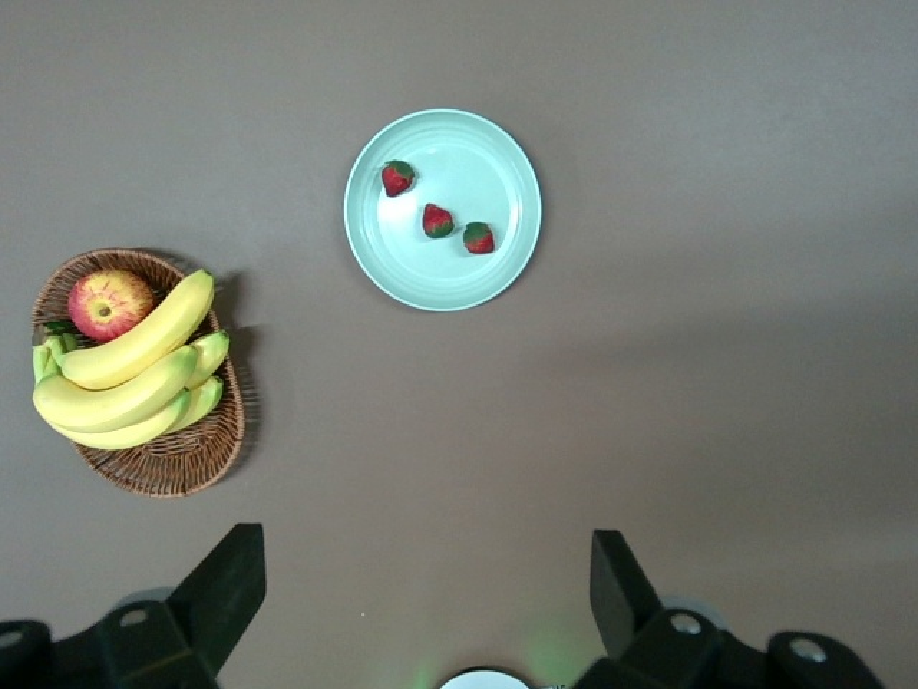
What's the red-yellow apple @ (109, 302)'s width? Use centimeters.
~7.5 cm.

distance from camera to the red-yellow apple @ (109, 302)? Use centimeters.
~54.0 cm.

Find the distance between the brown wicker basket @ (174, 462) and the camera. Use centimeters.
~63.2 cm.

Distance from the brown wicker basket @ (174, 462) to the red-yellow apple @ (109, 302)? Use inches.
~7.8 in.

